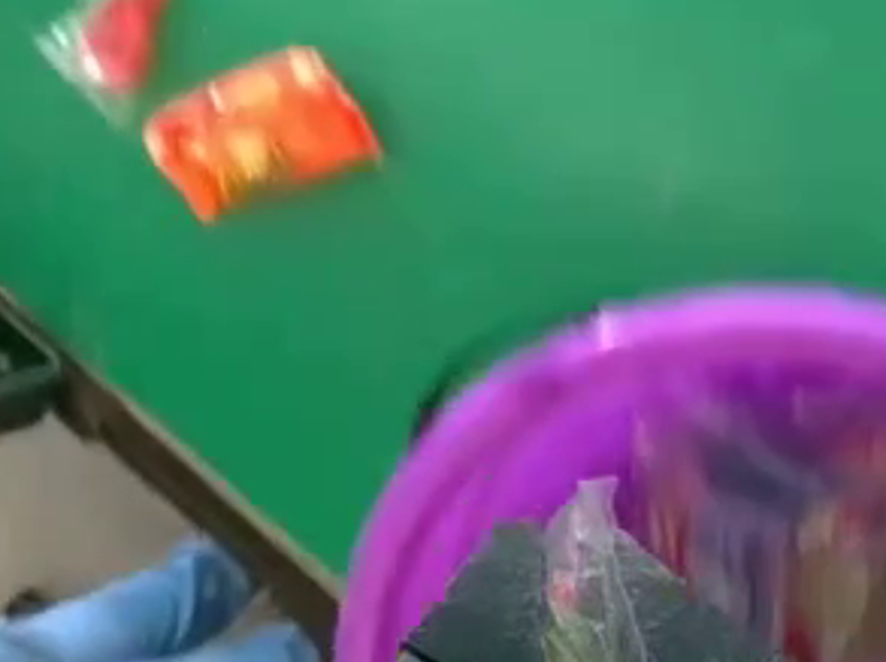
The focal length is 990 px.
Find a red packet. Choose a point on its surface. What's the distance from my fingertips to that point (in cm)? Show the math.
Where the fingertips would meet: pixel (580, 581), depth ≈ 10.9 cm
Red packet: pixel (267, 131), depth ≈ 31.6 cm
Forward = object depth - fingertip depth = 31.6 - 10.9 = 20.7 cm
Right of the fingertips ≈ -8.0 cm
Down from the fingertips ≈ -10.9 cm
Total distance = √(forward² + right² + down²) = √(20.7² + (-8.0)² + (-10.9)²) = 24.7 cm
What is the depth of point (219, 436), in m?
0.364
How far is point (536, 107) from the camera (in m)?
0.301
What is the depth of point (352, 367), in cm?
34.0
